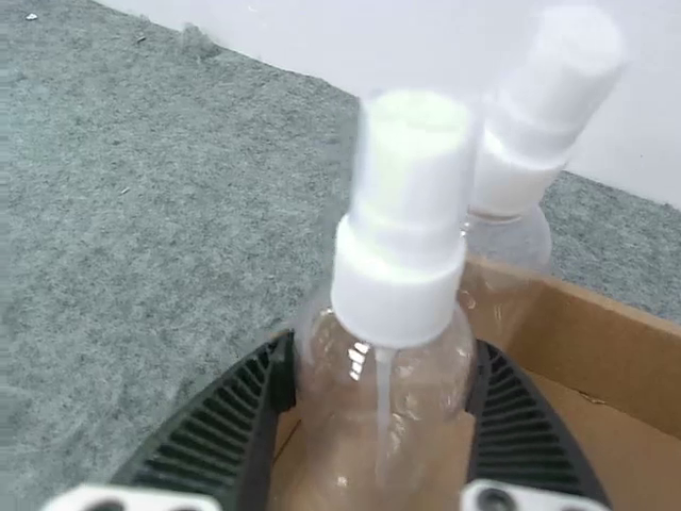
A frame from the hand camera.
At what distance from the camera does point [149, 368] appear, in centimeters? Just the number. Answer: 20
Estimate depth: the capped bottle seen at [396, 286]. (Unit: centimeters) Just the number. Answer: 8
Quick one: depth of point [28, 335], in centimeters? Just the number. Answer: 21
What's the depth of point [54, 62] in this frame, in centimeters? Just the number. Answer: 37
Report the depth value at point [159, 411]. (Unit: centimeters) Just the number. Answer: 19
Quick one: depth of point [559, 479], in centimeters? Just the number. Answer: 8
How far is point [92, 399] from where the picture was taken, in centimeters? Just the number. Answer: 19
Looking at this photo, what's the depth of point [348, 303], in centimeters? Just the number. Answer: 9
